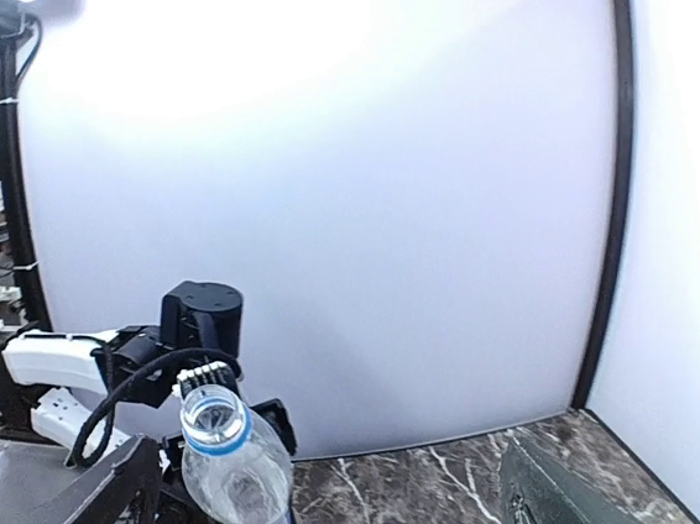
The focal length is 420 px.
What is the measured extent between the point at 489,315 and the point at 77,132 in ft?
2.34

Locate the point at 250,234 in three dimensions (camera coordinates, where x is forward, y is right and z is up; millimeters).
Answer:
(585, -140, 39)

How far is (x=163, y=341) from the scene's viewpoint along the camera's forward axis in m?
0.35

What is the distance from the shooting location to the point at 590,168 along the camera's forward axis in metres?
0.66

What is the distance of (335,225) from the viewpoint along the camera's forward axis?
603 mm

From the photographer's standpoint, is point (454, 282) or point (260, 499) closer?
point (260, 499)

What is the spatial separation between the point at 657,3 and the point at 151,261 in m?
0.92

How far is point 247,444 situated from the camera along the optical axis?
17.4cm

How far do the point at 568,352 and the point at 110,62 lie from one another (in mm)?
943

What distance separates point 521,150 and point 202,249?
51.1 cm

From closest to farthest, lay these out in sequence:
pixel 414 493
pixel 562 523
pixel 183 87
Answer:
pixel 562 523, pixel 183 87, pixel 414 493

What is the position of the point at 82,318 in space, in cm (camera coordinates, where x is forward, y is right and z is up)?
(57.7, -42.5, -9.3)

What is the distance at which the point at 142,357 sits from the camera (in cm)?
35.6

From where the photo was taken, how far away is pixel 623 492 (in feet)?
1.74

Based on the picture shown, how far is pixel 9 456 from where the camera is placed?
0.56m

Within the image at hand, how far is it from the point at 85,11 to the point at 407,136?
50.3 cm

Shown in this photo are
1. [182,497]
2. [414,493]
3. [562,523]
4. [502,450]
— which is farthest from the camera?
[502,450]

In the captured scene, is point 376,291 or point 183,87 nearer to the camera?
point 183,87

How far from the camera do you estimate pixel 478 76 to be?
57.4 centimetres

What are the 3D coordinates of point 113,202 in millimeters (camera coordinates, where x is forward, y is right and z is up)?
(534, -337, 84)

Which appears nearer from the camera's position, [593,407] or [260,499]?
[260,499]

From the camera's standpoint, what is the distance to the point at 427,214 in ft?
2.04

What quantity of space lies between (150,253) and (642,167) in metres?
0.83
